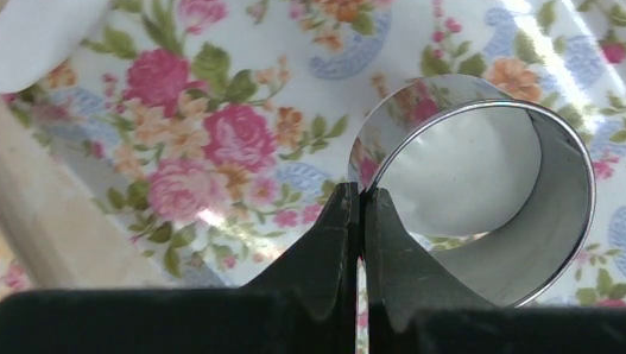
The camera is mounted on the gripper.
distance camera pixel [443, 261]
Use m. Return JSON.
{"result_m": 0.17}

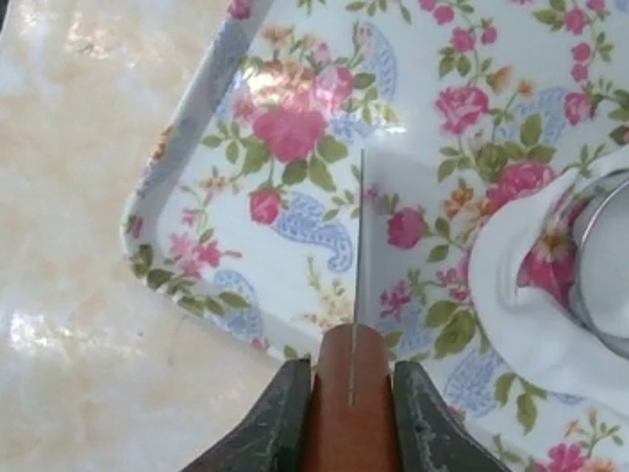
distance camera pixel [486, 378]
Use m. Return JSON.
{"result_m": 0.30}

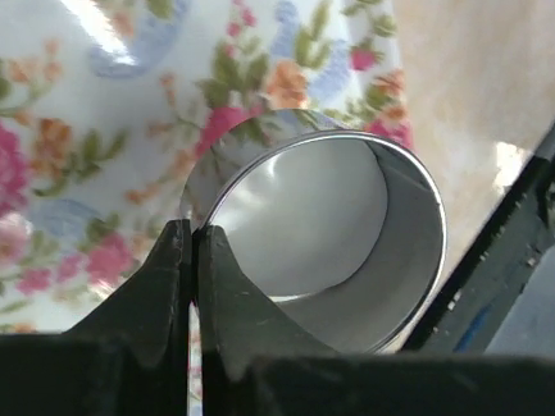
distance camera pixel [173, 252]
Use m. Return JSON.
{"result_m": 0.12}

